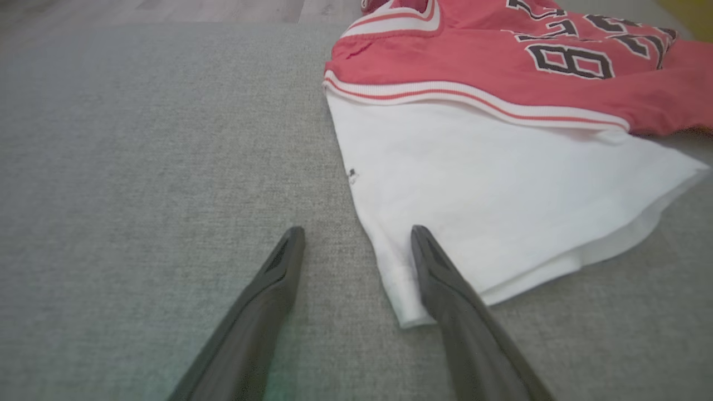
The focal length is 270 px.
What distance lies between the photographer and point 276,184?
0.12m

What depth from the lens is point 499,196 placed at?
11.2cm

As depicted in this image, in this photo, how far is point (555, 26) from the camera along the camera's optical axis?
0.22 metres

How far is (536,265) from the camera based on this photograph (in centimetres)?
9.4

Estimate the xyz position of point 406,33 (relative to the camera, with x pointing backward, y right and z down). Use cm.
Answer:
(-18.4, 3.4, -12.4)

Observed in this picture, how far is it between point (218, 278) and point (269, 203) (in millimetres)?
34

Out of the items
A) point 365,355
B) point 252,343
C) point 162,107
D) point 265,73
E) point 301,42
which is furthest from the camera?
point 301,42

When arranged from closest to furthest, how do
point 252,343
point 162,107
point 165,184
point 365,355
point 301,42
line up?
point 252,343 < point 365,355 < point 165,184 < point 162,107 < point 301,42

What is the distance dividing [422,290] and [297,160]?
0.257 feet

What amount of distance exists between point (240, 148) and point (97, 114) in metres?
0.09

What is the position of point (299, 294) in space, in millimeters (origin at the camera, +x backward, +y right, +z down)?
(-92, -19, 28)

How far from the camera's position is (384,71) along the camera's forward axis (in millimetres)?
154

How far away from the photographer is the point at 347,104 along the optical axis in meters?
0.14

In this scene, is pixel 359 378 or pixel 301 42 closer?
pixel 359 378

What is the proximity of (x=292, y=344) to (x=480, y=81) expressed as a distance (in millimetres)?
162

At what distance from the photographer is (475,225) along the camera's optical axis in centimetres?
10.6

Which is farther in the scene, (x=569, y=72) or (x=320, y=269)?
(x=569, y=72)

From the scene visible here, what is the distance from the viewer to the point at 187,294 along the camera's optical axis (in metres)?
0.09

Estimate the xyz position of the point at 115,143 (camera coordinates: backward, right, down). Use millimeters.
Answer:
(-128, -117, -34)

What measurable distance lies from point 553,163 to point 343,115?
0.10 metres

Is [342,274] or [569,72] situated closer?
[342,274]

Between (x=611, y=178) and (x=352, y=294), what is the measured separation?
0.12m

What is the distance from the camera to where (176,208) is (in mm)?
108
